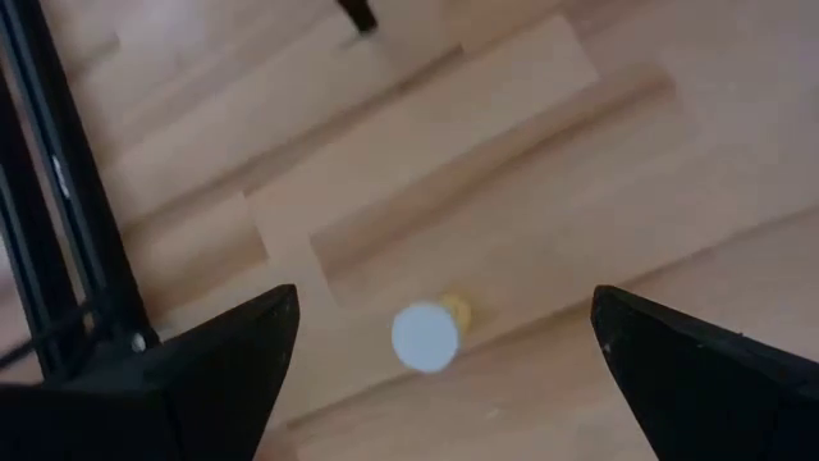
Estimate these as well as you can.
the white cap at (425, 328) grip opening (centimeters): 3
